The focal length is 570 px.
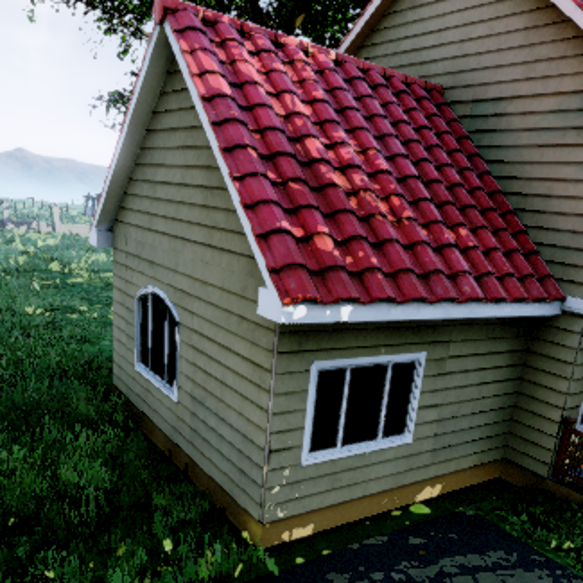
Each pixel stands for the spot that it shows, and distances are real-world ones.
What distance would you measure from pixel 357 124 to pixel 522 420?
5511 mm

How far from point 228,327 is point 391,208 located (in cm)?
272

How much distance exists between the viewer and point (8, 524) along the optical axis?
665 cm

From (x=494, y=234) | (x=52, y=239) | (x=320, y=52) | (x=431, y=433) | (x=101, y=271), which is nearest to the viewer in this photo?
(x=431, y=433)

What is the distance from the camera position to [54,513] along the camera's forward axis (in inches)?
275

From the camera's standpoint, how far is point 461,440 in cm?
891

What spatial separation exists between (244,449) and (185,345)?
217cm

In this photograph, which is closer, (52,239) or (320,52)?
(320,52)

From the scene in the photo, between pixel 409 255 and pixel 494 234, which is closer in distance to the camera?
pixel 409 255

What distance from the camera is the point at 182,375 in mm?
8947

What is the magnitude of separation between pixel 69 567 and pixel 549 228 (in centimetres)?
833

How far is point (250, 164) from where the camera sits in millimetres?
6974

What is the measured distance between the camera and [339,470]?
7.53 m

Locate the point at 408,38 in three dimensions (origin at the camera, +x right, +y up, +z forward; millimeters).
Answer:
(2331, 4813, 12010)

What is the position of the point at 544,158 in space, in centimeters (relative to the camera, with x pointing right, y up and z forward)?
(406, 206, 933)

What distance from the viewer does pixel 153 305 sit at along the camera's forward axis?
1002 centimetres

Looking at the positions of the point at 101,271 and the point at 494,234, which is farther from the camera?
the point at 101,271

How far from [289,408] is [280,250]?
193 cm

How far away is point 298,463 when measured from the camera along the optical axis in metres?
7.13

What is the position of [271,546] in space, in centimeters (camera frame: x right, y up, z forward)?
(-27, -349, 743)

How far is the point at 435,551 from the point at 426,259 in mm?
3910

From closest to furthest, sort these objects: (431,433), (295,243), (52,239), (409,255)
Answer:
(295,243), (409,255), (431,433), (52,239)

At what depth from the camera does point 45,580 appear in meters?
5.96
